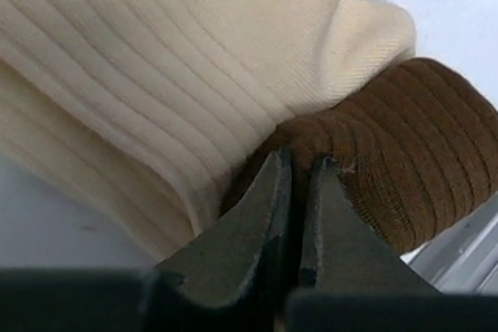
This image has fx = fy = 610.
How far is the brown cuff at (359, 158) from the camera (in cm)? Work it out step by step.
Physical span ≈ 4.1 cm
Opposite edges: (333, 107), (407, 251)
Span in the image = √((407 - 333)² + (251 - 107)²) = 162 px
Distance from the camera = focal length · physical span / span in the image = 610 · 4.1 / 162 = 15.4 cm
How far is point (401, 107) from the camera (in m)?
0.16
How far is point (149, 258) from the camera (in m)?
0.14
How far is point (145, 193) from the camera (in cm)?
13.5
